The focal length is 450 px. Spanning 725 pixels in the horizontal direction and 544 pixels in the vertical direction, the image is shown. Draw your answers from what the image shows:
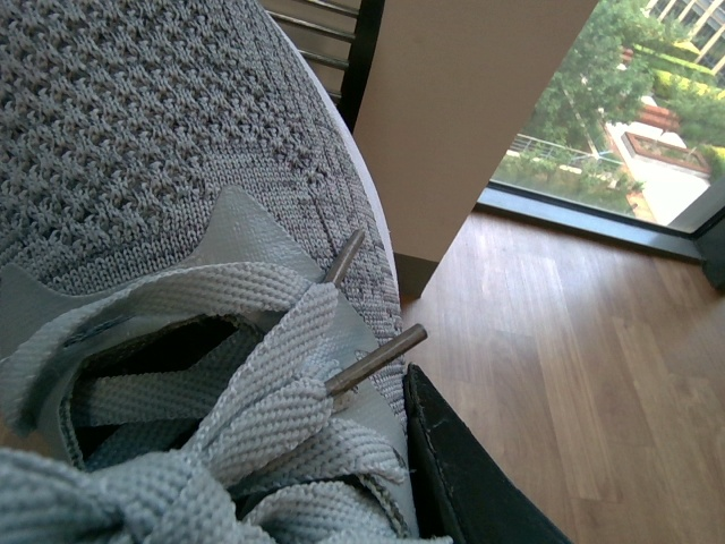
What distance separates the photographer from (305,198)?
0.093 m

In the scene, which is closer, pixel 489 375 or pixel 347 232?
pixel 347 232

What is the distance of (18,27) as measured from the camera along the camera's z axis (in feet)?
0.294

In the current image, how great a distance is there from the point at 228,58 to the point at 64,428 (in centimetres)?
7.9

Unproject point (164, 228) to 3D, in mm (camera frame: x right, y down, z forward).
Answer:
(-37, -9, 83)

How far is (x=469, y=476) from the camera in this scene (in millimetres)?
67

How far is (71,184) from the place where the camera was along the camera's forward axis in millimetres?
85

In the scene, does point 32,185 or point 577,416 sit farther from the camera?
point 577,416

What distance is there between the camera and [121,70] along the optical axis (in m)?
0.092

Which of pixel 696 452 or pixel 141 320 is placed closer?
pixel 141 320

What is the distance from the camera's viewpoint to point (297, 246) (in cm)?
8.6

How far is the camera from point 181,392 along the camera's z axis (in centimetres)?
7.3

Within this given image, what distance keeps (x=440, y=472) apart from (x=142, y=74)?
0.310 ft

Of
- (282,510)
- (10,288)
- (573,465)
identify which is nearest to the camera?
(282,510)

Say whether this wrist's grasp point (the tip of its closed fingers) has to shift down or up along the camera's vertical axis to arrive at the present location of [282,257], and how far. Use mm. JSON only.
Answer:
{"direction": "up", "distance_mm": 26}

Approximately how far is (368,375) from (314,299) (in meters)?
0.015

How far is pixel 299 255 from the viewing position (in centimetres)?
8.5

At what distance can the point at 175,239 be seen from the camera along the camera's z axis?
83mm

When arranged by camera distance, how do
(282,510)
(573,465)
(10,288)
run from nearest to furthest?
1. (282,510)
2. (10,288)
3. (573,465)

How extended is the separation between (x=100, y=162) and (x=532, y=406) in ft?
2.488

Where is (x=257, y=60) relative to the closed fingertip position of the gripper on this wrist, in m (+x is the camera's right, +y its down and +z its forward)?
(-0.031, -0.071, 0.000)

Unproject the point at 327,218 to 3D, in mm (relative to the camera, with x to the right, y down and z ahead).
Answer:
(-7, -12, 93)

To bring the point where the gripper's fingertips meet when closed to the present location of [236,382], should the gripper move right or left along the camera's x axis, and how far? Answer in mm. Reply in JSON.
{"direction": "left", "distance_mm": 26}

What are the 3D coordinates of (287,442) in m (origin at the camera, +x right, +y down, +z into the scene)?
(-0.011, 0.023, 0.063)

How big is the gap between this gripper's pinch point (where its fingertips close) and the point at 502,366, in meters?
0.713

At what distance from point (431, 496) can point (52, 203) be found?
8.6 centimetres
